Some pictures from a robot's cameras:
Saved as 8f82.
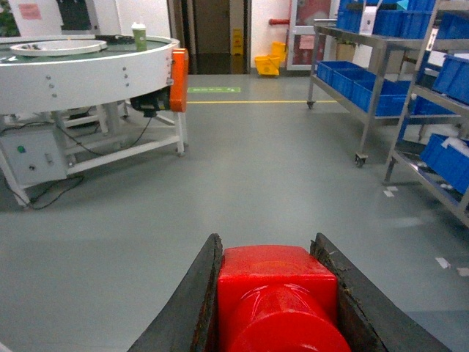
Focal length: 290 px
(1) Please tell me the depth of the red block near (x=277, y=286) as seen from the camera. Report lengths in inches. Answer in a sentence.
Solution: The red block near (x=277, y=286) is at a depth of 3.0 inches.
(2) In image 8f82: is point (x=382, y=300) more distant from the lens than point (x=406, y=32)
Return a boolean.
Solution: False
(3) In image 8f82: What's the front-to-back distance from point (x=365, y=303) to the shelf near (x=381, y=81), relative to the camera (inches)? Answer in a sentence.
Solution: The depth of the shelf near (x=381, y=81) exceeds that of point (x=365, y=303) by 73.7 inches.
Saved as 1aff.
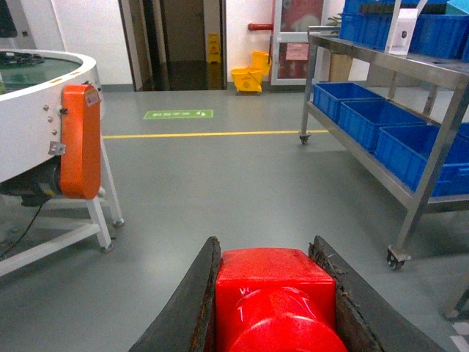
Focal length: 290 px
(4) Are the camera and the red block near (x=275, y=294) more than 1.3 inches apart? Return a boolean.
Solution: True
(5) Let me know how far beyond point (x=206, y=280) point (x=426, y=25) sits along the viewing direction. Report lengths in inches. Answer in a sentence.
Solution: Along the depth axis, point (x=426, y=25) lies beyond point (x=206, y=280) by 52.7 inches.
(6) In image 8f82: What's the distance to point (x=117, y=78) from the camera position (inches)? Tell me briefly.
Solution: In camera coordinates, point (x=117, y=78) has a depth of 65.8 inches.
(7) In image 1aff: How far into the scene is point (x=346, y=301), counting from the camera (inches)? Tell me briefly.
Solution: Point (x=346, y=301) sits 2.7 inches from the camera.
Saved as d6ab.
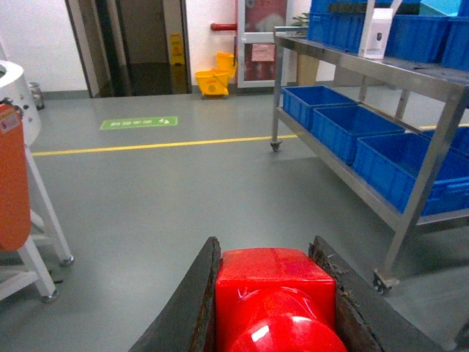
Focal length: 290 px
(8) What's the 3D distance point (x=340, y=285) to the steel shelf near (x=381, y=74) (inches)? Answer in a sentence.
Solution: The distance from point (x=340, y=285) to the steel shelf near (x=381, y=74) is 49.8 inches.
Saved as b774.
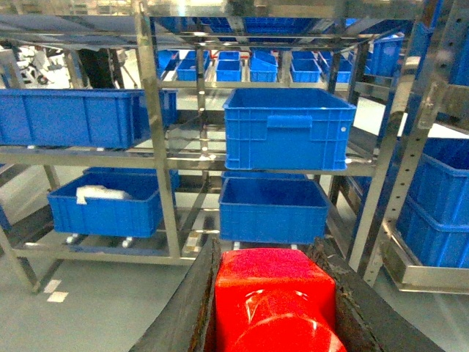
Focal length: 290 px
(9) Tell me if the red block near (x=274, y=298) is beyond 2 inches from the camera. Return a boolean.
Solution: True
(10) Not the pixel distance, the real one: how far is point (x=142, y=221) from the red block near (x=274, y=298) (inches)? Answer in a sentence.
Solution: As the crow flies, point (x=142, y=221) to the red block near (x=274, y=298) is 45.7 inches.
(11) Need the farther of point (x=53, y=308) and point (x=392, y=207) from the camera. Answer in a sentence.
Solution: Checking point (x=53, y=308) against point (x=392, y=207), the farther from the camera turns out to be point (x=53, y=308).
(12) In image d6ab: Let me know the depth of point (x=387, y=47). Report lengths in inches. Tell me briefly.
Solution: Measured from the camera, point (x=387, y=47) is 54.4 inches away.
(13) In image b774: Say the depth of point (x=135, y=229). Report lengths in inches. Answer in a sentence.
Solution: From where the picture was taken, point (x=135, y=229) is about 46.4 inches away.
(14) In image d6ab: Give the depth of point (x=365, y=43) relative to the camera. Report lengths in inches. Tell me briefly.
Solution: Point (x=365, y=43) lies at roughly 51.7 inches from the camera.
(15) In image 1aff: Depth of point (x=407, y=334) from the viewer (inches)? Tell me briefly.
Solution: Measured from the camera, point (x=407, y=334) is 2.5 inches away.
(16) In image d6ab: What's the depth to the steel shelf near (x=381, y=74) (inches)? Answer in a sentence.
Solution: The z-distance from the camera to the steel shelf near (x=381, y=74) is 44.6 inches.
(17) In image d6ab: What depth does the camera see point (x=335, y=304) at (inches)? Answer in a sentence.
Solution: Seen from the camera, point (x=335, y=304) lies at a depth of 2.8 inches.
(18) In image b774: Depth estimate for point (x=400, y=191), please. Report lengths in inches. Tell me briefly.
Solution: The distance between the lens and point (x=400, y=191) is 36.5 inches.
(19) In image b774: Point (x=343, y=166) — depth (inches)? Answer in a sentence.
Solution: Seen from the camera, point (x=343, y=166) lies at a depth of 29.7 inches.
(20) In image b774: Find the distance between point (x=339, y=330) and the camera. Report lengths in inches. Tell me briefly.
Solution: Point (x=339, y=330) sits 2.7 inches from the camera.
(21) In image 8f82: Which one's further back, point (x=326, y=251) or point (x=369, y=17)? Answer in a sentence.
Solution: Ranking point (x=326, y=251) and point (x=369, y=17) by depth, the farther comes out as point (x=369, y=17).
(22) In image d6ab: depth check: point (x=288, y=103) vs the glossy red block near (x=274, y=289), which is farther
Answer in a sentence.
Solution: Comparing the glossy red block near (x=274, y=289) and point (x=288, y=103), the more distant object is point (x=288, y=103).
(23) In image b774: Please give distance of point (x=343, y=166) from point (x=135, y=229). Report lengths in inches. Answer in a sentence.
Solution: The actual distance between point (x=343, y=166) and point (x=135, y=229) is close to 32.7 inches.
